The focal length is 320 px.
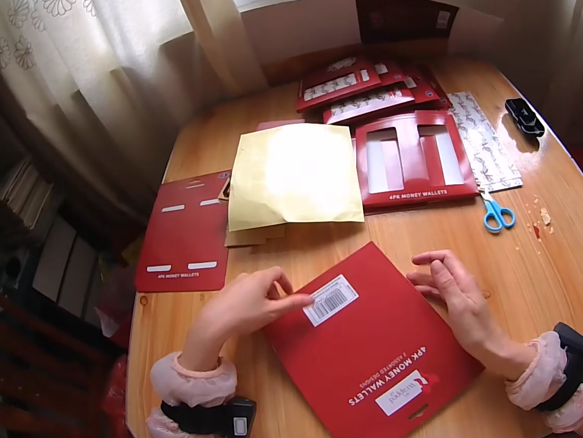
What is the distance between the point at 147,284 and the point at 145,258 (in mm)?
62

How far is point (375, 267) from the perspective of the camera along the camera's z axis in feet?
1.342

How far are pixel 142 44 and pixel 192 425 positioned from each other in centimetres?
74.3

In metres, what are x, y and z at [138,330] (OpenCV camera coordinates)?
(-0.273, 0.197, 0.481)

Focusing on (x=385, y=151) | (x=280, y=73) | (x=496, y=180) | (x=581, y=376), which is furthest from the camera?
(x=280, y=73)

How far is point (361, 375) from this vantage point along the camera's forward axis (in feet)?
1.124

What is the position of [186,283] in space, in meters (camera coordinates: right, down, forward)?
(-0.179, 0.111, 0.507)

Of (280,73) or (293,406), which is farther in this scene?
(280,73)

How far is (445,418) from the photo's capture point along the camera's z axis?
0.286 meters

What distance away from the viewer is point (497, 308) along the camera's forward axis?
0.337m

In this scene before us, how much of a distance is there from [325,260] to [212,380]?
0.792 ft

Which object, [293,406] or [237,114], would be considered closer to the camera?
[293,406]

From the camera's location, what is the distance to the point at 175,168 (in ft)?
2.263

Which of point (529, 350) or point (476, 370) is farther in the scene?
point (476, 370)

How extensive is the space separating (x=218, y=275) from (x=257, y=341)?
0.137 meters

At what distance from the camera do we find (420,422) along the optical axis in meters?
0.292

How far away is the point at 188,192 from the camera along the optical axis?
0.635 m

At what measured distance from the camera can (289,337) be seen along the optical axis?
0.396 metres

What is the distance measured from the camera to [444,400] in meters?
0.297

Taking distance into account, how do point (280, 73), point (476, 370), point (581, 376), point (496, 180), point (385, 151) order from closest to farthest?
point (581, 376) → point (476, 370) → point (496, 180) → point (385, 151) → point (280, 73)

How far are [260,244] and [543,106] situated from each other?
93.3 cm

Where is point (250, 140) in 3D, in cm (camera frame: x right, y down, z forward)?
(-7.9, -14.5, 57.8)

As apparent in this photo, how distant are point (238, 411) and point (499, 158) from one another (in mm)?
562
